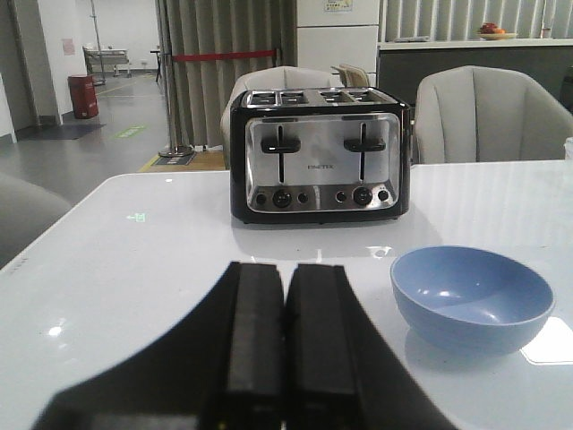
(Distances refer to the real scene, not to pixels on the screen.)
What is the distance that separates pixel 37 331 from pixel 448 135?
123.1cm

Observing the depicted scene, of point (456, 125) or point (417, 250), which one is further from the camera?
point (456, 125)

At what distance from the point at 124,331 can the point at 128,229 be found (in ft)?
0.829

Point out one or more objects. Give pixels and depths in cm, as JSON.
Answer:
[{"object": "blue bowl", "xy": [472, 296], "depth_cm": 44.3}]

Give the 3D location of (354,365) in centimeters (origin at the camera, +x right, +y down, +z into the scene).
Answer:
(1.2, 3.0, 7.7)

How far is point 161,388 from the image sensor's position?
0.212 ft

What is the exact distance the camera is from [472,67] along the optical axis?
4.672ft

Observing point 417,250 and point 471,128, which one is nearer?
point 417,250

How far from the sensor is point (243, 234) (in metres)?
0.630

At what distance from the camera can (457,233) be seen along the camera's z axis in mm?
616

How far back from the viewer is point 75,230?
65.8 centimetres

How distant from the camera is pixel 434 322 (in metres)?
0.352

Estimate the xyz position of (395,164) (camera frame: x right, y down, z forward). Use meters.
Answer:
(0.152, -0.043, 0.617)

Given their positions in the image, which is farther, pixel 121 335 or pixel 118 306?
pixel 118 306

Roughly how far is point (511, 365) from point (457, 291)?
0.092m

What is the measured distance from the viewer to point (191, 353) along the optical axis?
74 millimetres

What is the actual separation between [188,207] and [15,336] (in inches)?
13.62

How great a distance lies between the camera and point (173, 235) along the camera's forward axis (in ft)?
2.077
